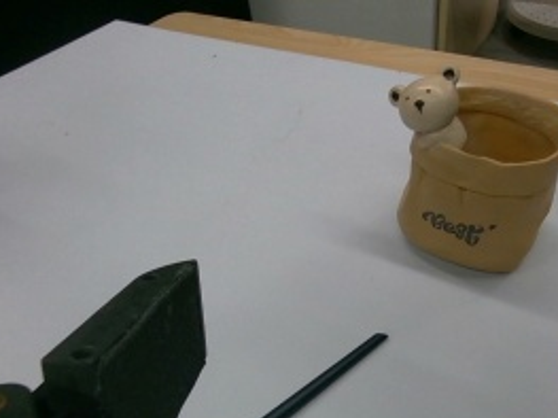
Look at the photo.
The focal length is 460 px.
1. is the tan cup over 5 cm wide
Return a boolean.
true
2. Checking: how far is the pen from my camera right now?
around 20.9 cm
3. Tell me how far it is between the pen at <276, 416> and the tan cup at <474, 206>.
around 13.6 cm
